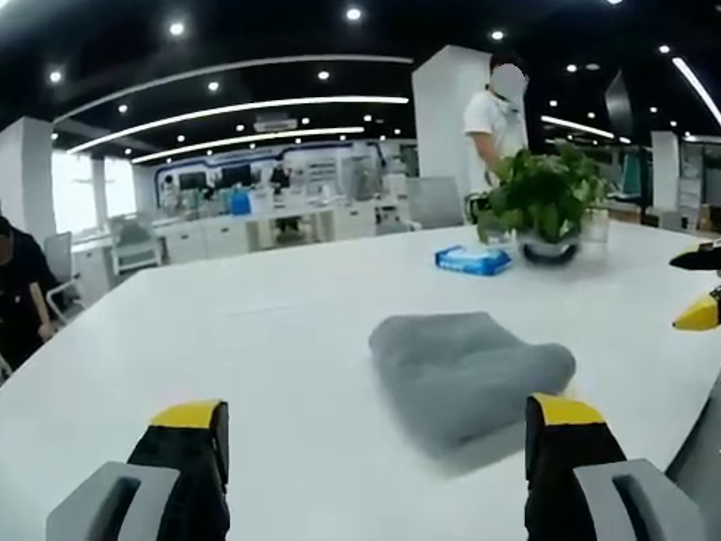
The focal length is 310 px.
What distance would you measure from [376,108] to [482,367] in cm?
650.2

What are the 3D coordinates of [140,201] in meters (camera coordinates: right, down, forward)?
(-4.693, -1.459, 5.347)

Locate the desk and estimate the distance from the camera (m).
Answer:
(255, 354), 0.416 m

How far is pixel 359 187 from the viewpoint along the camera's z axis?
12.048ft

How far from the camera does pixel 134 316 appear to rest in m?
0.571

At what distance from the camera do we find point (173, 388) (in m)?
0.331

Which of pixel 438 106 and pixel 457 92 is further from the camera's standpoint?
pixel 438 106

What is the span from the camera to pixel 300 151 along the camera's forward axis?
5960 millimetres

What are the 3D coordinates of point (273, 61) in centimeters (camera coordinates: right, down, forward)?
(-117.1, -274.8, 333.8)

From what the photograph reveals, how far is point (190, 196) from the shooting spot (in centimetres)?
514.3

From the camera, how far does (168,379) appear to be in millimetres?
348

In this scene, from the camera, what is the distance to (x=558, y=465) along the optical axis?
5.9cm

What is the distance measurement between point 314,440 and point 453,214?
250.2cm

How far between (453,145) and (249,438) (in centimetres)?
396.0

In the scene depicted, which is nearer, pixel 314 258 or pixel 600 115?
pixel 314 258

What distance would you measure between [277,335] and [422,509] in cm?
35.5

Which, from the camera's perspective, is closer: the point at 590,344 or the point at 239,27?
the point at 590,344

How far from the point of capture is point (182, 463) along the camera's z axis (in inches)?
2.46

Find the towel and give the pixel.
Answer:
(466, 373)
